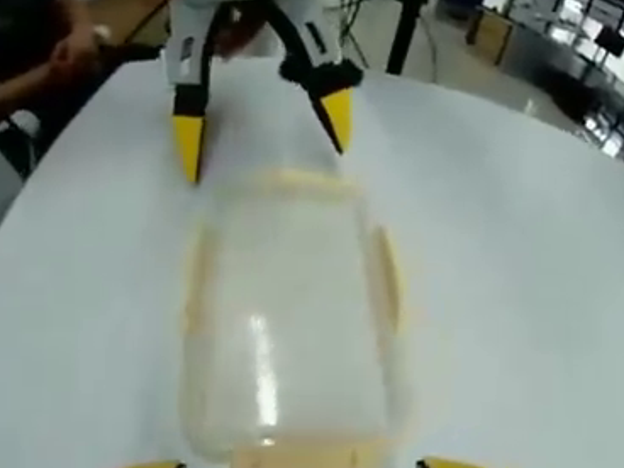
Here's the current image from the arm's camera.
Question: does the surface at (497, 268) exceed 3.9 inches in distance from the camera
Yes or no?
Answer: yes

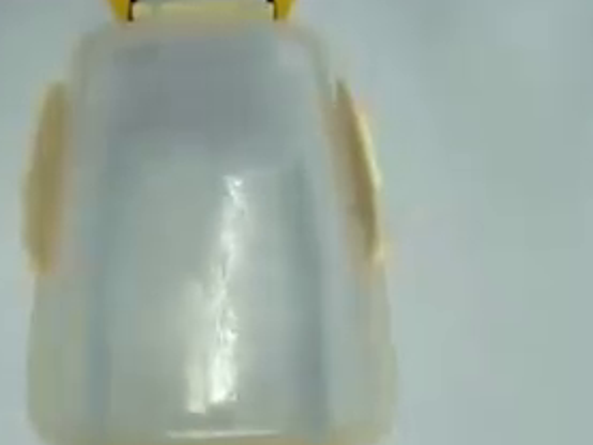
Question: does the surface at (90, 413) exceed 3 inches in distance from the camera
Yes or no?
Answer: yes

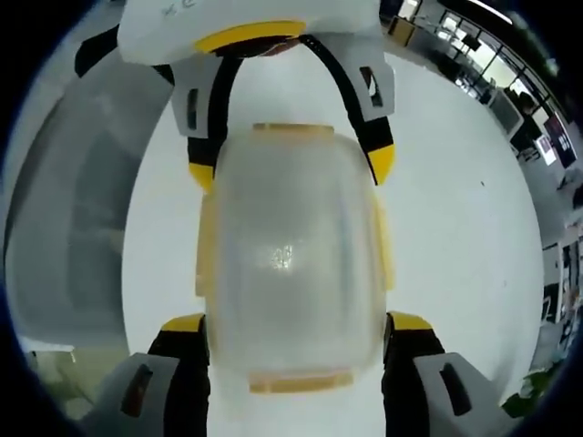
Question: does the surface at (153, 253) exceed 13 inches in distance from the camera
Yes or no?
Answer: no

